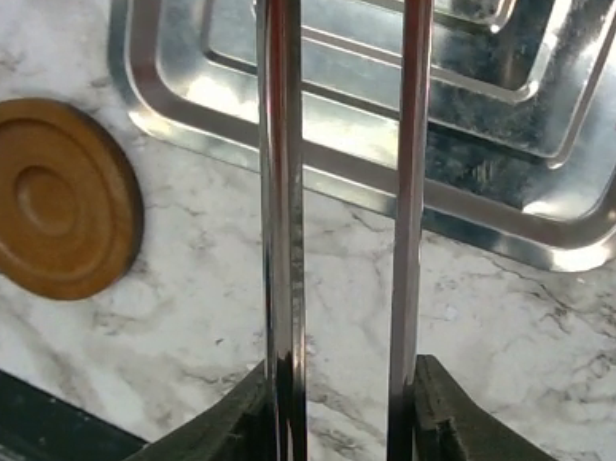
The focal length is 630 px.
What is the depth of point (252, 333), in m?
0.343
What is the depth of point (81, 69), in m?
0.311
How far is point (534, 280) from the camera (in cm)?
29.5
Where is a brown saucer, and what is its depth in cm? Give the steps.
Position in the image: (46, 185)
Endpoints: (2, 101), (97, 292)
Size in pixels = sqrt((97 - 2)^2 + (292 - 101)^2) = 213 px
True size ≈ 10.8 cm
Depth = focal length * true size / size in pixels = 630 * 10.8 / 213 = 31.9 cm
